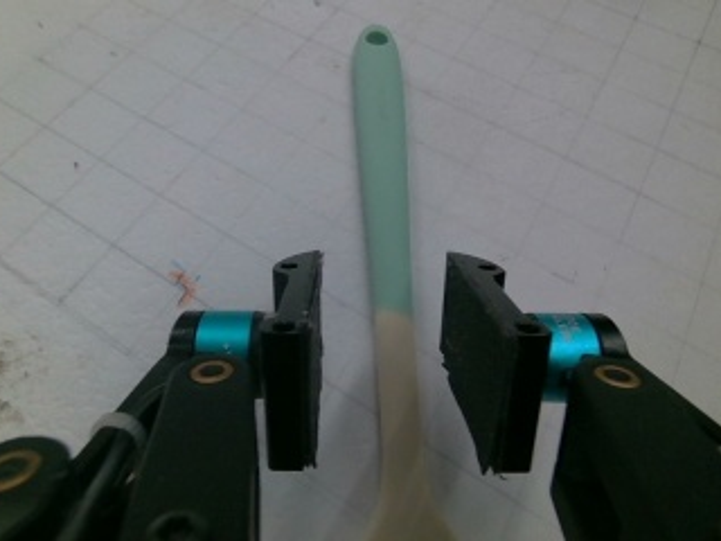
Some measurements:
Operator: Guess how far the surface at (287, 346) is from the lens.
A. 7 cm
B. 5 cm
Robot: A.
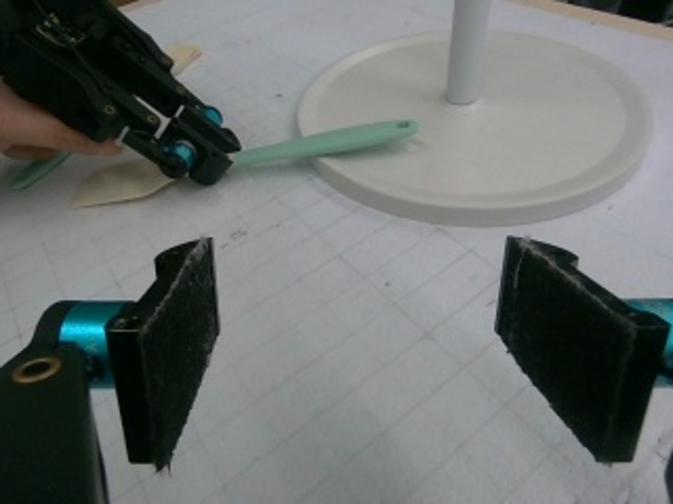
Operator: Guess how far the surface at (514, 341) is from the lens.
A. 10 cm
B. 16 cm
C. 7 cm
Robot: A.
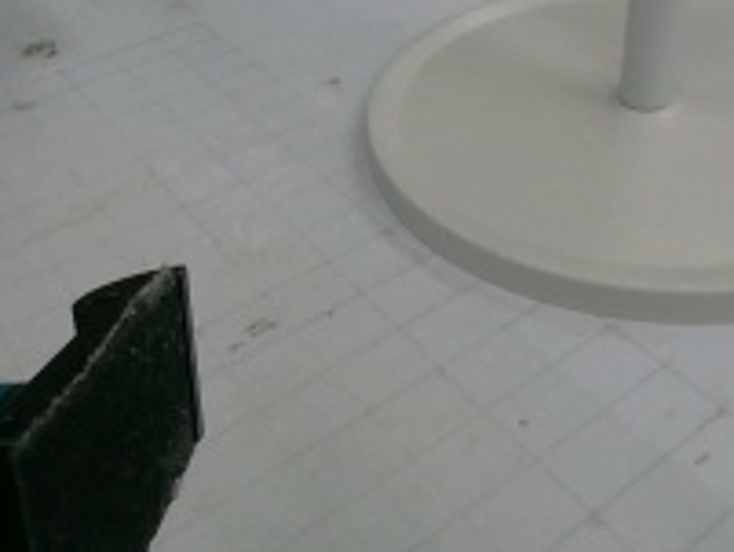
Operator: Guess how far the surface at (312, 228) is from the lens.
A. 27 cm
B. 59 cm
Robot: A.
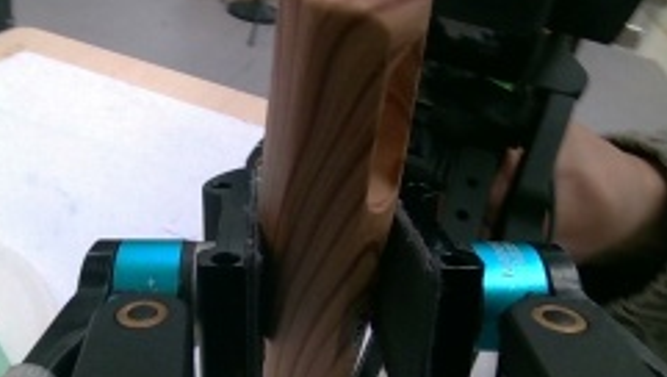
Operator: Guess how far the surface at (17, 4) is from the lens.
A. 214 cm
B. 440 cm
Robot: A.
